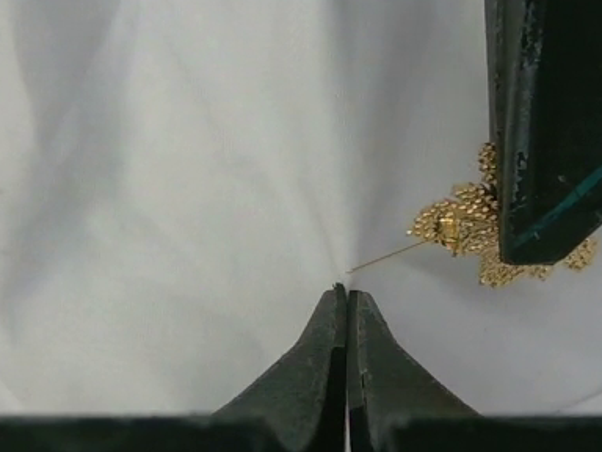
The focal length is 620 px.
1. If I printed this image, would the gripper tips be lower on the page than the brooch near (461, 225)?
yes
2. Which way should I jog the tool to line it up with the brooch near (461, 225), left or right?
right
